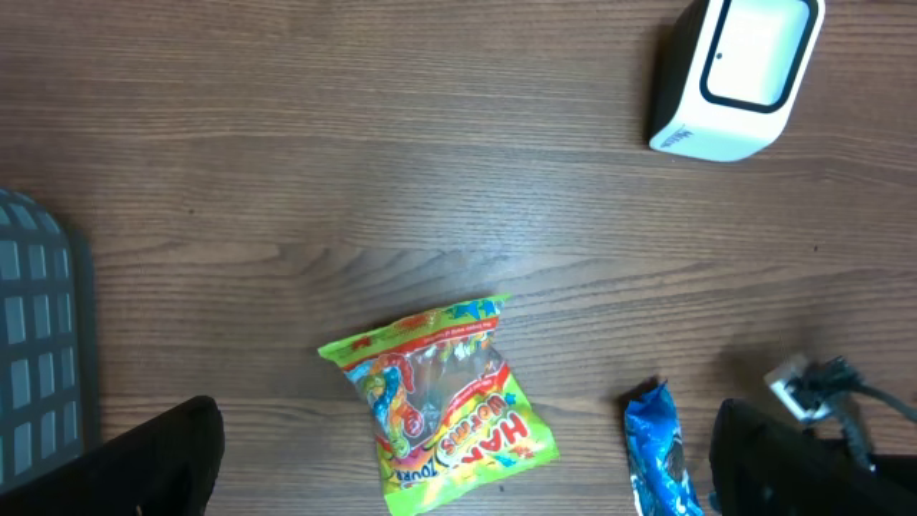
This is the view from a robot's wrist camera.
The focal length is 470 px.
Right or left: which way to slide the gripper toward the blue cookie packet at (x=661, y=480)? right
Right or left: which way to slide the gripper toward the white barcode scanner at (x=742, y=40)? right
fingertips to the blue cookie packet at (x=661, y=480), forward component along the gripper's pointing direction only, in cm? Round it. ~19 centimeters
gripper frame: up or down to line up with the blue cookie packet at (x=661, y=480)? down
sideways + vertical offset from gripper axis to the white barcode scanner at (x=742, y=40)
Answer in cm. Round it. right 21 centimeters / up 7 centimeters
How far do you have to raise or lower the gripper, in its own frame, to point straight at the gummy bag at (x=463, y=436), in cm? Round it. down 21 centimeters
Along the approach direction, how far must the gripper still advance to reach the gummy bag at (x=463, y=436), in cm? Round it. ~19 centimeters
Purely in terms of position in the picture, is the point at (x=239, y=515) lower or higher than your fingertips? lower
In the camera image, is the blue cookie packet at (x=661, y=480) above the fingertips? no
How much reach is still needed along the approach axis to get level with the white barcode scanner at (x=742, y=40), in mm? ~303 millimeters
